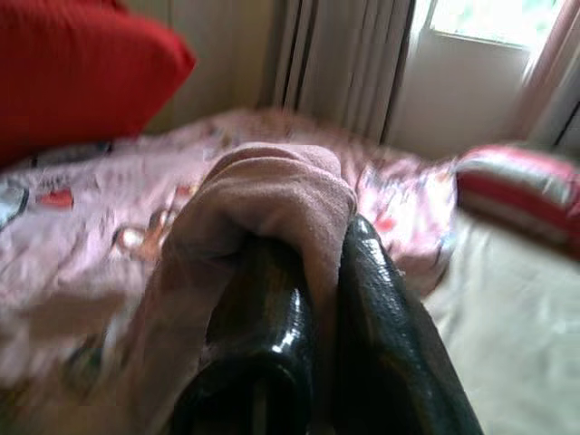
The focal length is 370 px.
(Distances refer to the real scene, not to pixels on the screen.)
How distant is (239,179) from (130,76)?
0.872 metres

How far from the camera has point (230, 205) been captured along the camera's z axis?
7.2cm

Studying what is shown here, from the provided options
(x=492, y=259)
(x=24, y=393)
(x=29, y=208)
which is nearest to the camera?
(x=24, y=393)

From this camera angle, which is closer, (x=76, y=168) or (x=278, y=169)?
(x=278, y=169)

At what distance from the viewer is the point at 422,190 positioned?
3.660ft

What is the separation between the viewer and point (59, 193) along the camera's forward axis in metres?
0.712

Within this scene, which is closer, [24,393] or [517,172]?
[24,393]

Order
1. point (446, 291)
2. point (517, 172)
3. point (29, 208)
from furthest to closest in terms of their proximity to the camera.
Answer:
1. point (517, 172)
2. point (446, 291)
3. point (29, 208)

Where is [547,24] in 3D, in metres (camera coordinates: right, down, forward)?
(0.905, -0.656, 1.235)

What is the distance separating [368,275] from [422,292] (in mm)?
704

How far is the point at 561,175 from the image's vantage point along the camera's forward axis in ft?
3.247

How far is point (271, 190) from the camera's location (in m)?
0.071

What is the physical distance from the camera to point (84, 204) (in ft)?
2.350

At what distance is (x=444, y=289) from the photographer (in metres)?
0.733

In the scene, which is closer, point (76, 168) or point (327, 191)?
point (327, 191)

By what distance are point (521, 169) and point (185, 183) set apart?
0.924 metres

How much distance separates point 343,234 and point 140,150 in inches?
38.29

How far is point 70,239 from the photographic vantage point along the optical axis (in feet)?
1.981

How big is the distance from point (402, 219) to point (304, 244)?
36.73 inches

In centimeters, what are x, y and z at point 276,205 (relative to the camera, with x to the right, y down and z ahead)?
(-0.2, -0.2, 6.8)

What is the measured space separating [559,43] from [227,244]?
1577 mm

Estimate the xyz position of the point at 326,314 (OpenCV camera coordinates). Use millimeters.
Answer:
(7, 17, 61)

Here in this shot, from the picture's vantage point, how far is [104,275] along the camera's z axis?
54.3 centimetres
